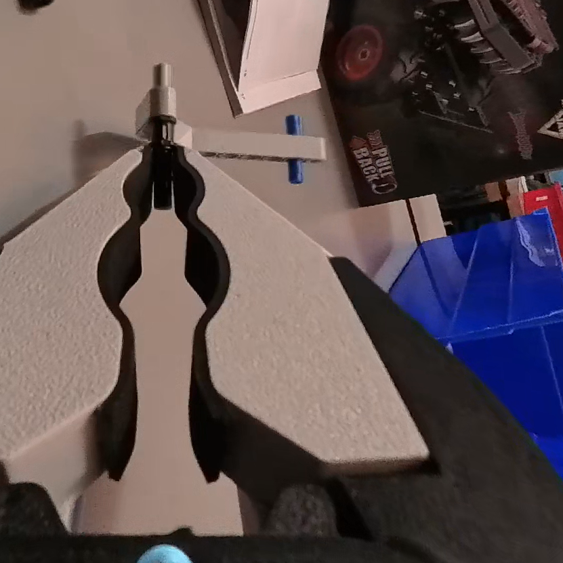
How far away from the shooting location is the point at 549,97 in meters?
0.332

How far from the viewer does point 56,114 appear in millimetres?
133

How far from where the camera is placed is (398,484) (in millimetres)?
70

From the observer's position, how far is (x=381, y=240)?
1.392 ft

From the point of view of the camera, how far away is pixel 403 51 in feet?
1.125

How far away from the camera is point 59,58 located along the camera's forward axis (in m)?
0.136
